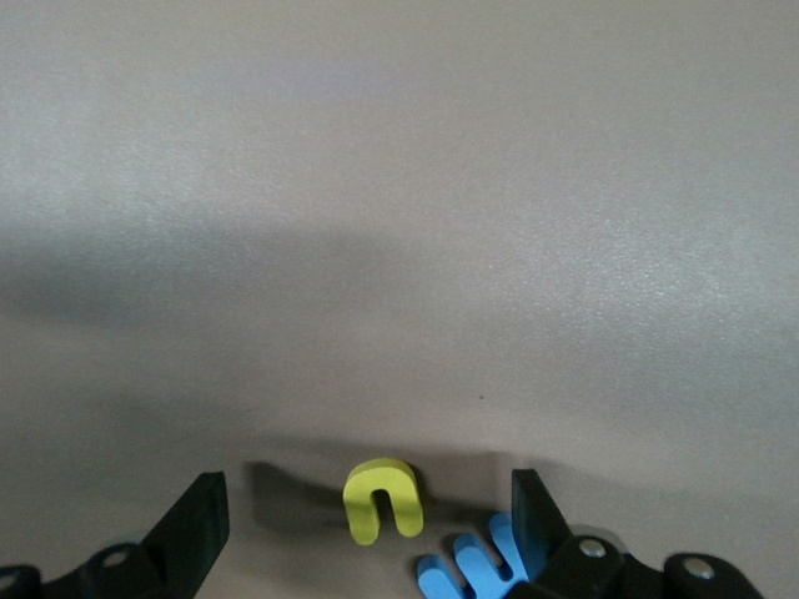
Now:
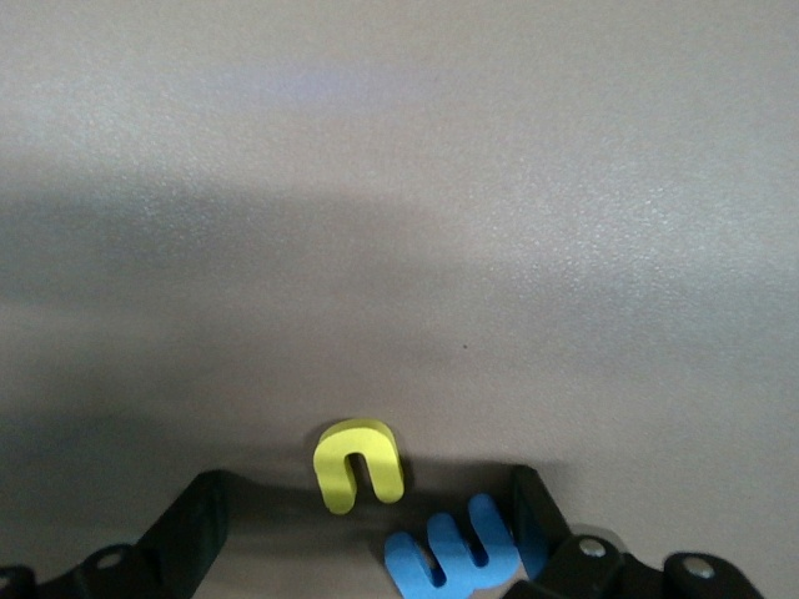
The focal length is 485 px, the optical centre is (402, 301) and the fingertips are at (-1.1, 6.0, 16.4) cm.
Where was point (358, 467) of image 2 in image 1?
[382, 501]
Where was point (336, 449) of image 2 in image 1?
[363, 486]
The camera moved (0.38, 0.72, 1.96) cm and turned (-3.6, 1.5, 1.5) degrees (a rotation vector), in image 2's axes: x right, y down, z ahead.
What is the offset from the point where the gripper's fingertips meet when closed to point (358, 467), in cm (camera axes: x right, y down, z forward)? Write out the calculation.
In image 1: (382, 501)
Lens distortion: small
Corrected for the turn = (382, 501) rotated by (3.6, -1.5, -1.5) degrees = (375, 467)
Disparity in x = 375 - 358 = 17 px
Pixels from centre = 375 - 402 = -27 px
Depth = (focal length * move right - pixels from centre * move ahead) / disparity = (485 * 0.38 - (-27) * 1.96) / 17 = (184.3 - (-52.92)) / 17 = 237.22 / 17 = 14.0 cm
Right of the camera = (x - centre x) * depth / focal length = (358 - 402) * 14.0 / 485 = -1.3 cm
Down from the camera = (y - centre y) * depth / focal length = (467 - 301) * 14.0 / 485 = 4.8 cm
Offset = (right, down, depth) - fingertips = (-1.3, 4.8, 14.0) - (-1.1, 6.0, 16.4) = (-0.2, -1.2, -2.4) cm
Between the fingers? maybe
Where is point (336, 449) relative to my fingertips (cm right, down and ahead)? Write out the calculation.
In image 1: (363, 486)
Lens distortion: small
Corrected for the turn = (363, 486) rotated by (3.6, -1.5, -1.5) degrees = (356, 453)
Disparity in x = 356 - 336 = 20 px
Pixels from centre = 356 - 402 = -46 px
Depth = (focal length * move right - pixels from centre * move ahead) / disparity = (485 * 0.38 - (-46) * 1.96) / 20 = (184.3 - (-90.16)) / 20 = 274.46 / 20 = 13.7 cm
Right of the camera = (x - centre x) * depth / focal length = (336 - 402) * 13.7 / 485 = -1.9 cm
Down from the camera = (y - centre y) * depth / focal length = (449 - 301) * 13.7 / 485 = 4.2 cm
Offset = (right, down, depth) - fingertips = (-1.9, 4.2, 13.7) - (-1.1, 6.0, 16.4) = (-0.8, -1.8, -2.7) cm
Between the fingers? no
